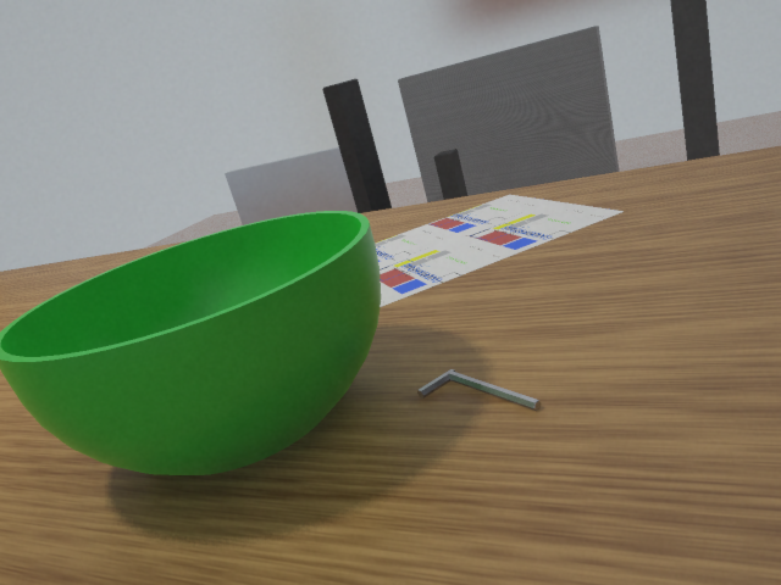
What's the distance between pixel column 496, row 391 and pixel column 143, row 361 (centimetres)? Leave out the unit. 18.7
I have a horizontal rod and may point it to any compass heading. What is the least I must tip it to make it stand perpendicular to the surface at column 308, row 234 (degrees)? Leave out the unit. 3
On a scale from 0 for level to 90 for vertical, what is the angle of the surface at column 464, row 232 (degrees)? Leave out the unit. 0
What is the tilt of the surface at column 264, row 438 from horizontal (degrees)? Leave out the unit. 50
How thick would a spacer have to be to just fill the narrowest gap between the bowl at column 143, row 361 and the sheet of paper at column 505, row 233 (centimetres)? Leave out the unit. 6.0
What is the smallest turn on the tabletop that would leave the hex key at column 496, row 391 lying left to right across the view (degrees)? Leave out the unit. 53
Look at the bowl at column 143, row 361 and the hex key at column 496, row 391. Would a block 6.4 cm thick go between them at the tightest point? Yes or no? No.
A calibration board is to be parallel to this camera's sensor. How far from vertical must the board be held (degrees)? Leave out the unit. 19
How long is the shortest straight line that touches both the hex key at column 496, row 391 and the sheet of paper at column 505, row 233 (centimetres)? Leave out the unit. 16.1
